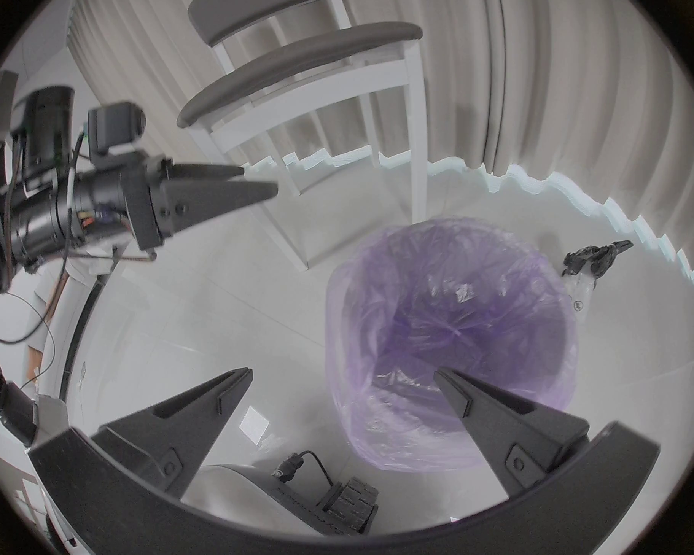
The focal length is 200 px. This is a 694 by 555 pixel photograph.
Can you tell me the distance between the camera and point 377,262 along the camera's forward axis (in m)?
0.210

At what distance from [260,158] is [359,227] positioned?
0.925 m

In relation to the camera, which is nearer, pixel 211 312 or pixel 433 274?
pixel 433 274

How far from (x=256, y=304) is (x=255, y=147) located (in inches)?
38.66

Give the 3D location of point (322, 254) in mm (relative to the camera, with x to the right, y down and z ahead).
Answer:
(-69, -65, 548)

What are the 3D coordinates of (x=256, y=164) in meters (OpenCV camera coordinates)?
(-0.563, -0.706, 1.049)

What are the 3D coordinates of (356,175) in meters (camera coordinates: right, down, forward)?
(0.039, -0.389, 0.704)

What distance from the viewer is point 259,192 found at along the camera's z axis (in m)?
0.114

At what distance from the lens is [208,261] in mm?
678

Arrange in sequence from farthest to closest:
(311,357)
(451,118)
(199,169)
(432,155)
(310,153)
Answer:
(310,153) → (432,155) → (451,118) → (311,357) → (199,169)

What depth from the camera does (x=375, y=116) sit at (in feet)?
1.798

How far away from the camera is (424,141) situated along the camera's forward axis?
0.299 m

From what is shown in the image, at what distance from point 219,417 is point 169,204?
0.111 m

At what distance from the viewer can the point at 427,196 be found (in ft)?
1.847

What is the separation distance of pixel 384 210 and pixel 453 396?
564 mm

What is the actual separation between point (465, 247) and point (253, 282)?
0.544 meters

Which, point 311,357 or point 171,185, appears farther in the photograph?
point 311,357

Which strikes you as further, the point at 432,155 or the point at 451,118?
the point at 432,155

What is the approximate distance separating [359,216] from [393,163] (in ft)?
1.034

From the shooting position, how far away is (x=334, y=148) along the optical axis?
750 mm

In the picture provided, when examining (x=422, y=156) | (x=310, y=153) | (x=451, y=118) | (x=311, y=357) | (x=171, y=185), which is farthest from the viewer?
(x=310, y=153)

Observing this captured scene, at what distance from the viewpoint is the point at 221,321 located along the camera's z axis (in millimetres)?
514

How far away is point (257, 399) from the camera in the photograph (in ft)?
1.248
